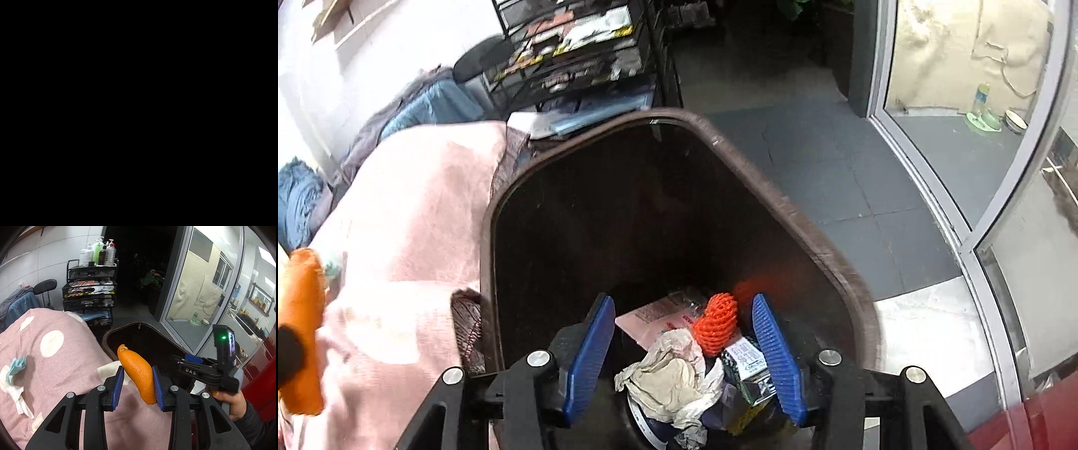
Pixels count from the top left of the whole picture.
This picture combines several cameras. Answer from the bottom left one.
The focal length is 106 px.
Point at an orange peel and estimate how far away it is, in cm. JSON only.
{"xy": [139, 372], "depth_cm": 10.6}
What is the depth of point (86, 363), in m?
0.165
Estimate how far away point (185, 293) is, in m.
1.441
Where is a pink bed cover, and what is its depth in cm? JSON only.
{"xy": [52, 363], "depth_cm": 14.9}
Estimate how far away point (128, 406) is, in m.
0.125
